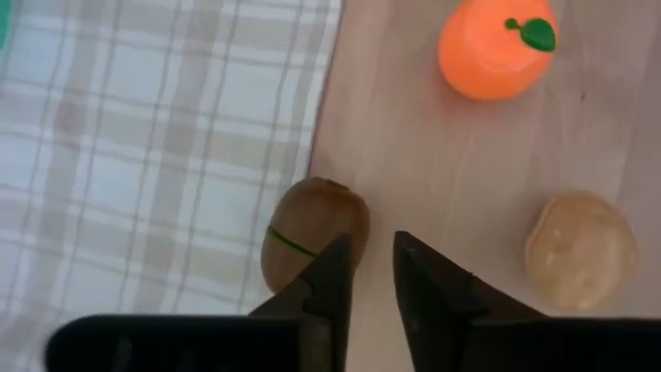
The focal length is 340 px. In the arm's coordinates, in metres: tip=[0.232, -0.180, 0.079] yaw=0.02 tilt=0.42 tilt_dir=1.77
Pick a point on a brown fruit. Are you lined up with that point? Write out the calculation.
Brown fruit: pixel (322, 211)
Where the gripper would land: (363, 236)
Offset right in the picture ≈ -0.018 m
Offset up in the picture ≈ 0.012 m
Picture right, in the arm's axes = (cos(yaw), sin(yaw)) = (cos(0.02), sin(0.02)) = (1.000, 0.020)
Picture up, in the arm's axes = (-sin(yaw), cos(yaw)) = (-0.020, 1.000)
Move = offset right · picture right + offset up · picture up = -0.018 · (1.000, 0.020) + 0.012 · (-0.020, 1.000) = (-0.018, 0.012) m
Goal = tip + move = (0.232, -0.180) + (-0.018, 0.012) = (0.214, -0.168) m
Distance to move = √((-0.018)² + 0.012²) = 0.022 m
Lined up (within 0.02 m)? 0.022 ≥ 0.02, so no
